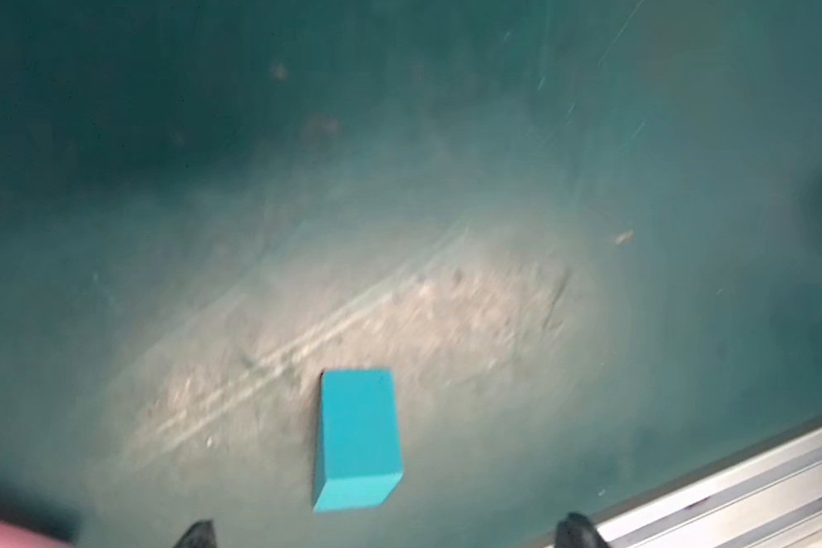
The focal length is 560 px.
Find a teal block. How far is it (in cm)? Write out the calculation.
Location: (361, 456)
Opposite edges: (318, 440), (398, 440)
Size in the image = 398 - 318 = 80 px
Physical size ~ 3.0 cm
Depth = focal length * physical size / size in the image = 560 * 3.0 / 80 = 21.0 cm
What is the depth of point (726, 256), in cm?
26.5
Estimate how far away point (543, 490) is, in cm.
26.1
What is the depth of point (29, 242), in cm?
19.1
